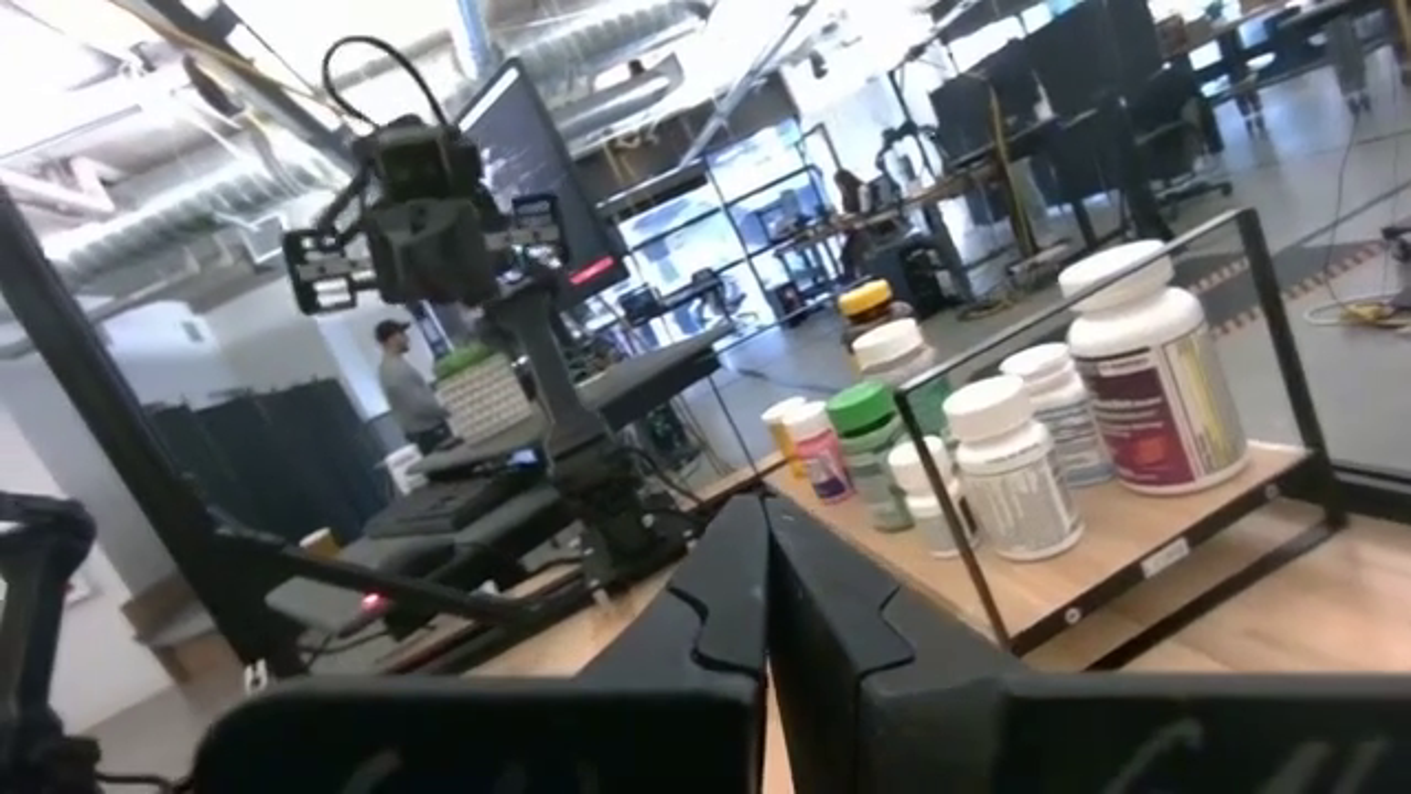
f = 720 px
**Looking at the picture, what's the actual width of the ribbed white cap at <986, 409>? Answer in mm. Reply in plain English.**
A grasp on the ribbed white cap at <986, 409> requires a jaw opening of about 42 mm.

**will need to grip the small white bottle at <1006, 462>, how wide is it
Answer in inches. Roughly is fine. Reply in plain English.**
The small white bottle at <1006, 462> has a width of 2 in.

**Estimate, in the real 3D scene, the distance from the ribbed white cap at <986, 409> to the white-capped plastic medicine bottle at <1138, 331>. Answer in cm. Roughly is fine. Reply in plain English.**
Going straight from the ribbed white cap at <986, 409> to the white-capped plastic medicine bottle at <1138, 331> covers 8 cm.

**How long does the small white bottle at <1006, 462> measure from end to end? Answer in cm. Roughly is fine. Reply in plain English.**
The span of the small white bottle at <1006, 462> along its longest direction is 10 cm.

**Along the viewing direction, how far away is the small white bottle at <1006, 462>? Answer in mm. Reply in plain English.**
Along the camera's viewing axis, the small white bottle at <1006, 462> is 377 mm out.

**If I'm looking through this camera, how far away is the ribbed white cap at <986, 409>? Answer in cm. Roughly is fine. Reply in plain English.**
The distance from the camera to the ribbed white cap at <986, 409> is 38 cm.

